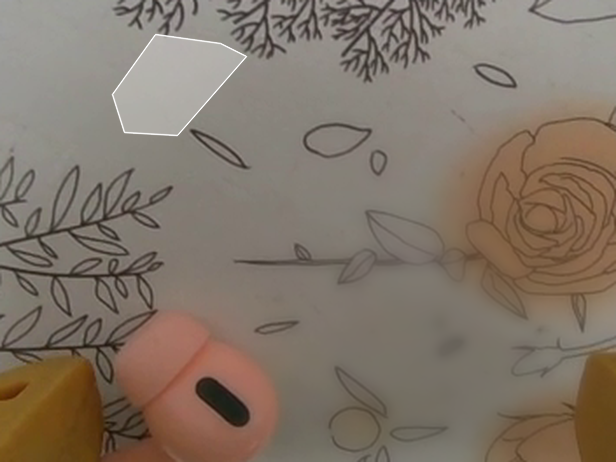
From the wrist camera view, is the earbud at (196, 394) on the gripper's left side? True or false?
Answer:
True
